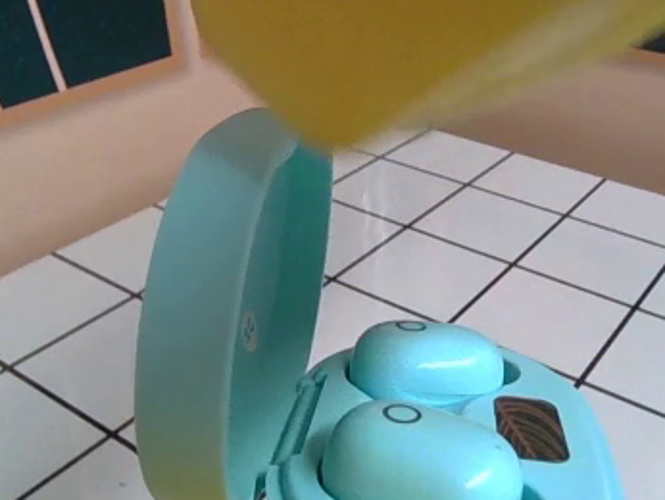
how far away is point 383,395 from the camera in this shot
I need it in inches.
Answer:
3.8 inches
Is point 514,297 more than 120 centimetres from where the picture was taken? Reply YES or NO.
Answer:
NO
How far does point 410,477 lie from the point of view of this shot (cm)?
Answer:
7.2 centimetres
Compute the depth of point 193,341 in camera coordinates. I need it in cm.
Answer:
7.3 centimetres
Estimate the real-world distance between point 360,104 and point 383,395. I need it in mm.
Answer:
56 millimetres
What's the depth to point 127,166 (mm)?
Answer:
673 millimetres
